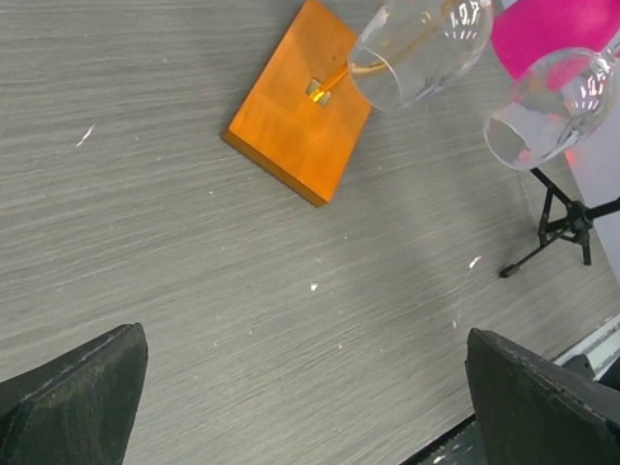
Q: Distance, please: fingertips to the rack at 304,101. A rough figure will do. Answer in a sentence.
A: Right now, the rack at 304,101 is 450 mm from the gripper tips.
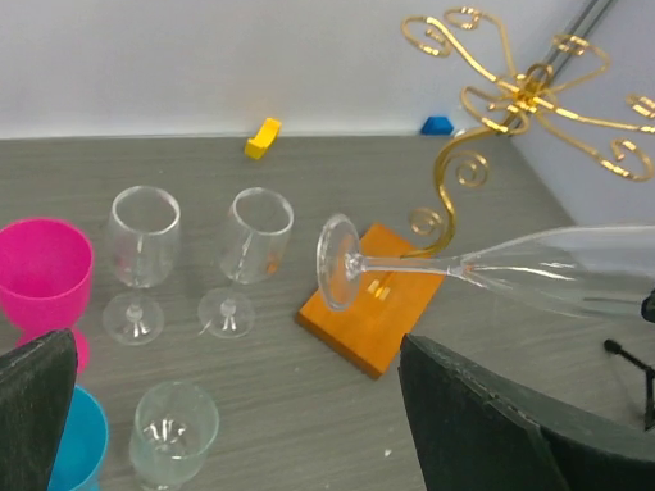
Q: Distance, please: fingertips to the pink goblet at 40,271. A rough figure will do. Answer in a sentence.
A: Right now, the pink goblet at 40,271 is 399 mm from the gripper tips.
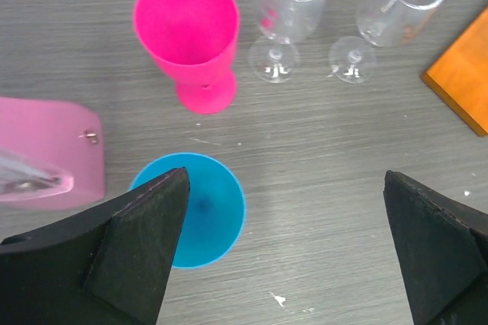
Q: Distance, please: fingertips to the pink block at 25,149. A rough figure will do. Answer in a sentence.
A: Right now, the pink block at 25,149 is 243 mm from the gripper tips.
